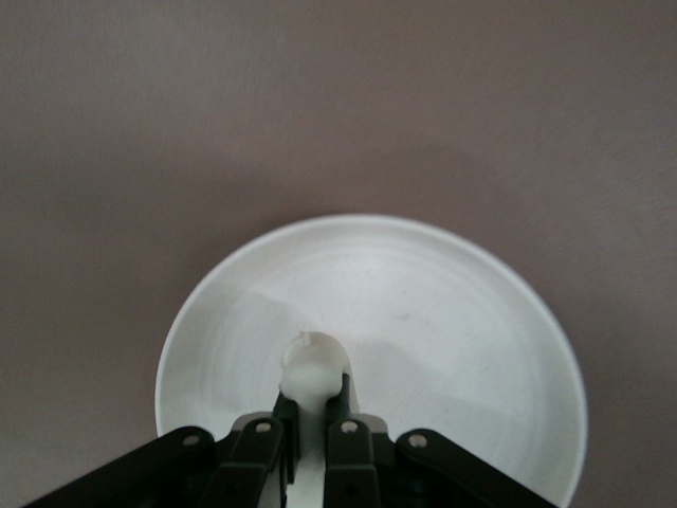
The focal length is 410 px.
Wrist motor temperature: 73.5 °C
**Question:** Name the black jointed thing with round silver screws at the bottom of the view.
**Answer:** A robot gripper

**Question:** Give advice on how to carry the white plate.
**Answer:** Hold it by the rim and keep it level so nothing slides off.

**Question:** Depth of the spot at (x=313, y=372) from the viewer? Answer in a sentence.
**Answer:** The depth is 13.7 centimeters.

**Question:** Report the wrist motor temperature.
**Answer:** 73.5 °C

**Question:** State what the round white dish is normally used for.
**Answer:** It is normally used for serving or holding food.

